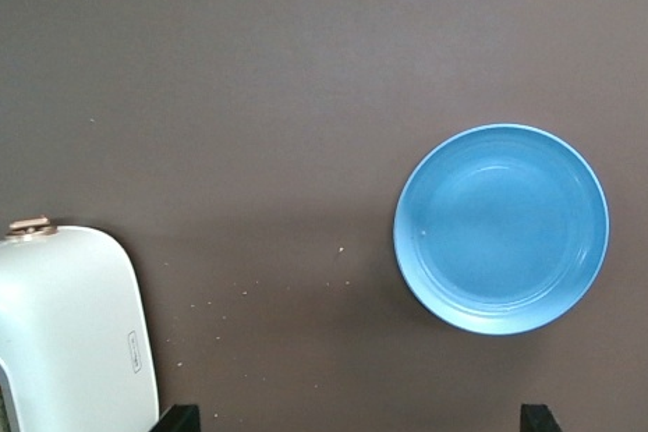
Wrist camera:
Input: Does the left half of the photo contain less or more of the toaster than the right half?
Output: more
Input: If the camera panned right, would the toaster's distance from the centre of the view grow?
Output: yes
